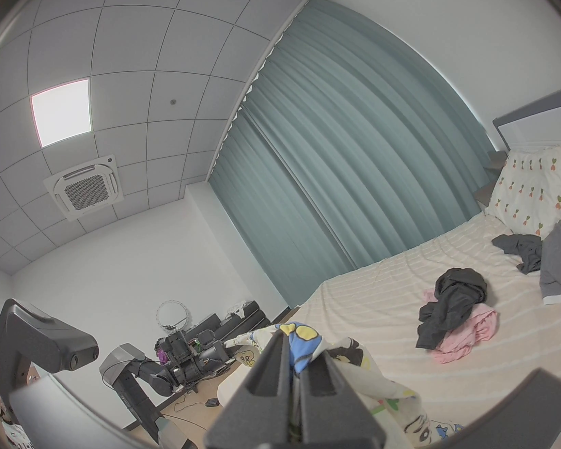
| the point at [384, 89] z distance from camera | 1.1 metres |
| d(the point at [339, 216], the point at [384, 89]) | 1.3 metres |
| the point at [195, 279] depth from viewpoint | 2.7 metres |
| distance camera to the point at [179, 242] | 2.8 metres |
| the point at [254, 155] observed depth | 2.3 metres |
| lens-to-point at [171, 158] distance | 2.3 metres |
| the point at [435, 341] depth (from camera) | 0.3 metres |
